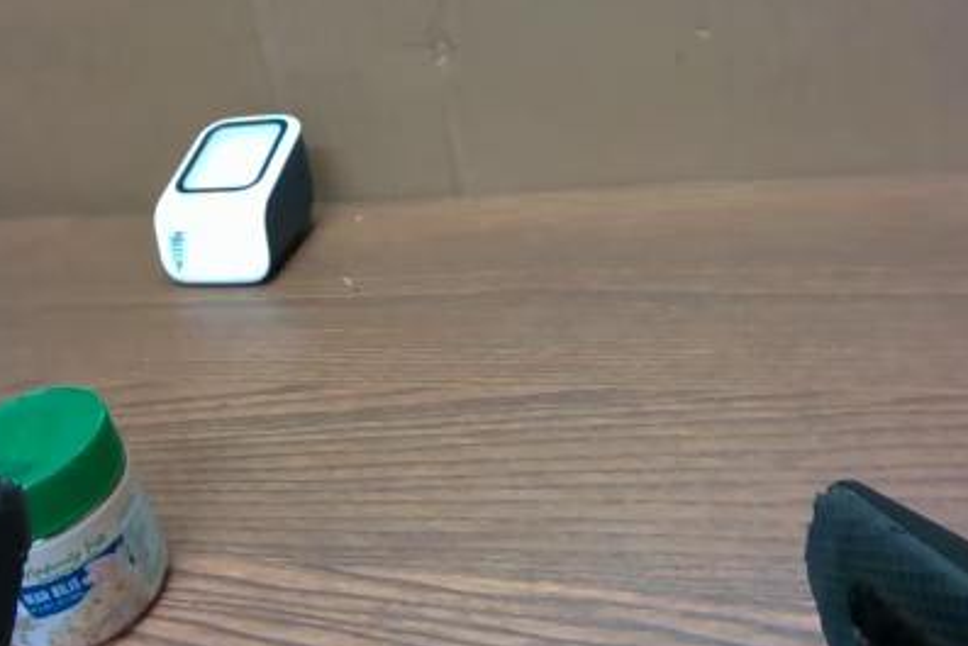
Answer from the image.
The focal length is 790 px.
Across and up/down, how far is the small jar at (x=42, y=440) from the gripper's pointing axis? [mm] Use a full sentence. To center the small jar at (x=42, y=440) on the tool axis, the gripper moves 148 mm left and 123 mm down.
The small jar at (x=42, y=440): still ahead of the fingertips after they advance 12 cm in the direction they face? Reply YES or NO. YES.
